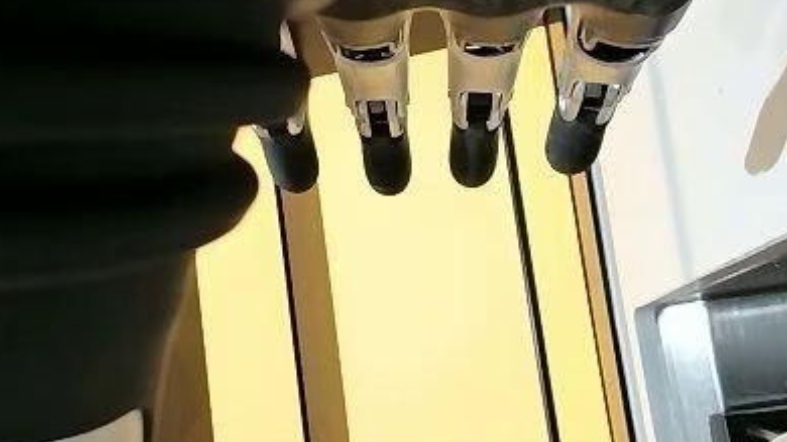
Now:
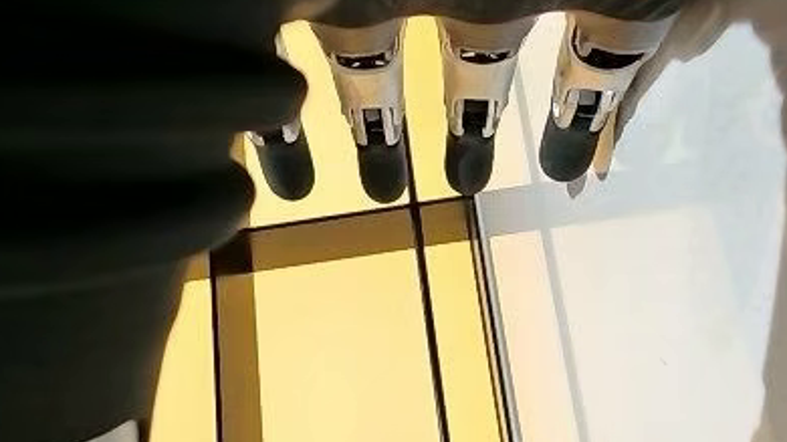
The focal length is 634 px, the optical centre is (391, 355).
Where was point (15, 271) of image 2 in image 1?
on the gripper
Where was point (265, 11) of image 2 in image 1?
on the gripper
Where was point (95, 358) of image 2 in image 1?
on the gripper
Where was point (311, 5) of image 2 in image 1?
on the gripper
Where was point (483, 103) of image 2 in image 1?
on the gripper
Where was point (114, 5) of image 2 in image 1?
on the gripper
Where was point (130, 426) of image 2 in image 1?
on the gripper
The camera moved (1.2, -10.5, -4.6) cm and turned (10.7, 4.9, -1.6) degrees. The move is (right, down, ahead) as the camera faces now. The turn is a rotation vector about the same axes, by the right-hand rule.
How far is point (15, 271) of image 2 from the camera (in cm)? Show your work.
In image 1: it moves with the camera, so can't triangulate
Depth ≈ 5.2 cm
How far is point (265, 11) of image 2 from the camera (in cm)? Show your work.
In image 1: it moves with the camera, so can't triangulate
Depth ≈ 5.6 cm
